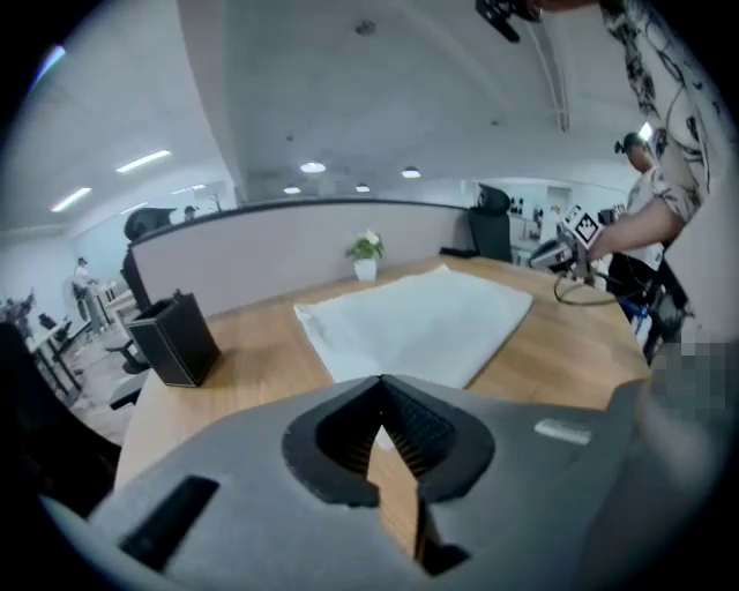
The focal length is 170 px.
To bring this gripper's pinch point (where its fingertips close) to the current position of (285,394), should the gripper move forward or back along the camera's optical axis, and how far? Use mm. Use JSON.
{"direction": "forward", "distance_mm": 80}

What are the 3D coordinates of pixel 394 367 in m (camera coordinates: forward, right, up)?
(0.219, 0.025, -0.101)

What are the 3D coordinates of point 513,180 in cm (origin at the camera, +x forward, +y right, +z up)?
(394.7, 420.3, 340.3)

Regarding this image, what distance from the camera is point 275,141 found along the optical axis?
10.484ft

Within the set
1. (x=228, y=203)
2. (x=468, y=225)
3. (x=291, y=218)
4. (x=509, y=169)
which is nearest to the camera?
(x=291, y=218)

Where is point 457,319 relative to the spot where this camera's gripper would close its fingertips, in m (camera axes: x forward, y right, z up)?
(0.204, 0.150, 0.001)

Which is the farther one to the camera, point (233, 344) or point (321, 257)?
point (321, 257)

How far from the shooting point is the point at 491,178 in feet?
14.26

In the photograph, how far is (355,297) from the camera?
0.42 m

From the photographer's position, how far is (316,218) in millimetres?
472

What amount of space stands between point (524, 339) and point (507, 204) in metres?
1.12

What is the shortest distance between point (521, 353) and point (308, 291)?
1.686ft

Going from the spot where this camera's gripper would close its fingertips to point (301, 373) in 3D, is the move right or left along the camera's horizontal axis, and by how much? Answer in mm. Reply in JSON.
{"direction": "left", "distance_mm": 112}

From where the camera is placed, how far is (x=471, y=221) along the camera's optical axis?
832 millimetres

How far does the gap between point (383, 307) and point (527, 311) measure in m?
0.33

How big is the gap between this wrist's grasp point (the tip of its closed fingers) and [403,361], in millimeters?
132

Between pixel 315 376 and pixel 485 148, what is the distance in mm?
6081

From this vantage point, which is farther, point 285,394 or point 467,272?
point 467,272

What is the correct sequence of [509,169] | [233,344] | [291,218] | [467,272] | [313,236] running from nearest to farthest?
[233,344]
[291,218]
[313,236]
[467,272]
[509,169]

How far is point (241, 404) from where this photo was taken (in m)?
0.17

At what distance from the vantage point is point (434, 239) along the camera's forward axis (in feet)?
2.69

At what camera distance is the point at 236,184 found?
10.071ft

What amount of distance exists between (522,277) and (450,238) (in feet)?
1.53

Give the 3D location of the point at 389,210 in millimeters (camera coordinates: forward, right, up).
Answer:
(614, 53, 303)

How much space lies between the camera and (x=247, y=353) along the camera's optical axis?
25.1cm

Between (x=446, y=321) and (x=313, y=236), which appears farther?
(x=313, y=236)

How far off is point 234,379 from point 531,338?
0.49 metres
